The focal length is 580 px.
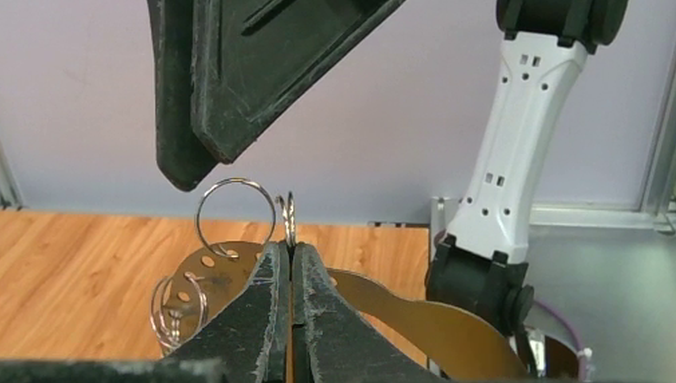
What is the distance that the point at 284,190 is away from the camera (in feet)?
2.962

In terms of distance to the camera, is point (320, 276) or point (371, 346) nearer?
point (371, 346)

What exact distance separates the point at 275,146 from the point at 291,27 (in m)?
0.707

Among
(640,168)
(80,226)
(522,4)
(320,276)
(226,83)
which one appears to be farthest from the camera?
(80,226)

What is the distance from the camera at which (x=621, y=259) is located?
74.1 centimetres

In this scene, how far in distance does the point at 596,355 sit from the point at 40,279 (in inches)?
26.85

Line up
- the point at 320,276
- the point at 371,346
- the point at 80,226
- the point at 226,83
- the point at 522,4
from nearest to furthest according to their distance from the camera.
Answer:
1. the point at 371,346
2. the point at 320,276
3. the point at 226,83
4. the point at 522,4
5. the point at 80,226

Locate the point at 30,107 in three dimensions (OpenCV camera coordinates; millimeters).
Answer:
(-490, -133, 882)

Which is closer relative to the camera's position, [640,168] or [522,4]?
[522,4]

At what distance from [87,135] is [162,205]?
164 mm

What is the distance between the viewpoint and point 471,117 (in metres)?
0.802

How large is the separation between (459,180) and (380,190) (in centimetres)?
11.6

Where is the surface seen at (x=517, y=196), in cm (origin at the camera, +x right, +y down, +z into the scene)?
(15.1, 0.4, 50.2)

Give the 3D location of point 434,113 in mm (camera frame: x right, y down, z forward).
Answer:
(130, -107, 805)

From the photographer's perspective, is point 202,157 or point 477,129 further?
point 477,129

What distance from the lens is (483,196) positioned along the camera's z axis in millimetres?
515

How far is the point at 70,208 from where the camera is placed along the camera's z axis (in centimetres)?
97.8

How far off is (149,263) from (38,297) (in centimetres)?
14.6

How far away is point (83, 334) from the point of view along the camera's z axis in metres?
0.664

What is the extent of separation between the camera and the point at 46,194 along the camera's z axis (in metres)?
0.970

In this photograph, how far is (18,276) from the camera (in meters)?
0.763

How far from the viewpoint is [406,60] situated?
771mm

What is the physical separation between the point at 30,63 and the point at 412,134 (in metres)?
0.583
